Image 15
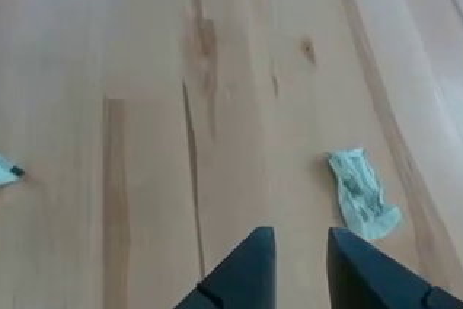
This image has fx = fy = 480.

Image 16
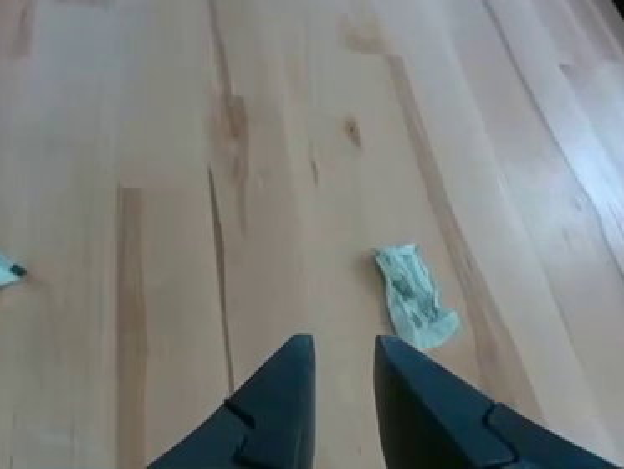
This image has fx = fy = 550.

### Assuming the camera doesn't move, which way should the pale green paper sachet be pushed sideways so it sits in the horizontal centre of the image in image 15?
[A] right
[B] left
B

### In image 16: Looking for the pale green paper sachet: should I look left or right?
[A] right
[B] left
A

